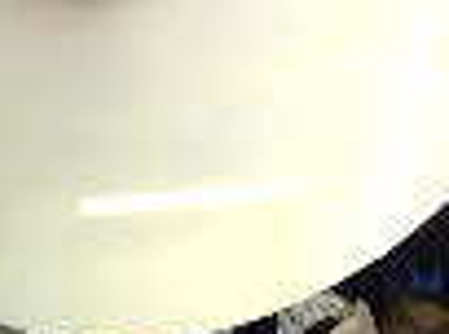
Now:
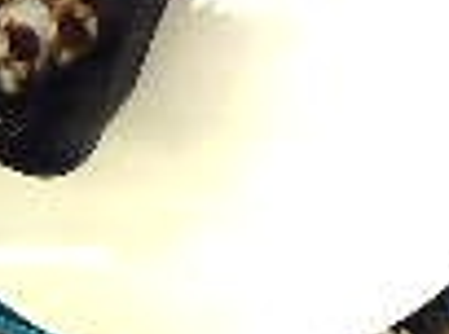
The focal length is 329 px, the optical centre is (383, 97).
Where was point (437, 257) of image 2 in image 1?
[356, 212]
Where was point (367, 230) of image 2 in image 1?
[216, 149]
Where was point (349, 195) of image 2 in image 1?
[178, 78]
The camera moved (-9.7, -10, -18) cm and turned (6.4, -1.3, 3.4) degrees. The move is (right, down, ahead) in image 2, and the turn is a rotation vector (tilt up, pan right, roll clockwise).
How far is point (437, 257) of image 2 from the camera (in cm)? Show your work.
In image 1: (356, 212)
Lens distortion: too large to triangulate
Depth by eye ≈ 47.4 cm
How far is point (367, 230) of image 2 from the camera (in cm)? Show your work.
In image 1: (216, 149)
Lens distortion: too large to triangulate
Depth by eye ≈ 40.6 cm
